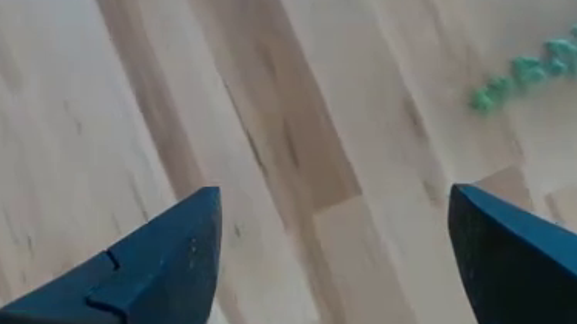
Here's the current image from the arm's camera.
the point at x=566, y=148/the point at x=80, y=323 farther from lens = the point at x=566, y=148
farther one between the point at x=557, y=238 and the point at x=253, y=323 = the point at x=253, y=323
Euclidean distance the point at x=434, y=300 to the point at x=557, y=238 = 19.8 cm
lens-to-point at x=388, y=181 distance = 26.3 cm
the point at x=428, y=67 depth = 26.4 cm
lens-to-point at x=434, y=300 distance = 26.6 cm
